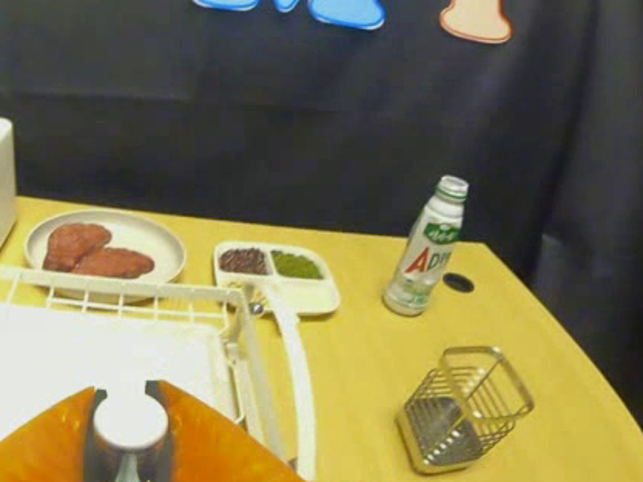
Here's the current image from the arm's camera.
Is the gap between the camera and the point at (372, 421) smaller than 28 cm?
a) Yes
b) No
b) No

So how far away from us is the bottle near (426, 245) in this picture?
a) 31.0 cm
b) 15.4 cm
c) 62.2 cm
c) 62.2 cm

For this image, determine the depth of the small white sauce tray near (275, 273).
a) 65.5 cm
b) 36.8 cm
a) 65.5 cm

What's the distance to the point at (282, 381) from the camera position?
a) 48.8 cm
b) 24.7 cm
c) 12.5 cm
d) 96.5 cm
a) 48.8 cm

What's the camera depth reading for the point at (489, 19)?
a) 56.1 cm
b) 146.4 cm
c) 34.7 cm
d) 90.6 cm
d) 90.6 cm

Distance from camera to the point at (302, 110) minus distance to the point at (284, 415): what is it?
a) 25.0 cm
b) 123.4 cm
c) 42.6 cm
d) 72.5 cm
c) 42.6 cm

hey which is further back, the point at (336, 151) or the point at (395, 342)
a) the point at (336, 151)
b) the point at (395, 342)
a) the point at (336, 151)

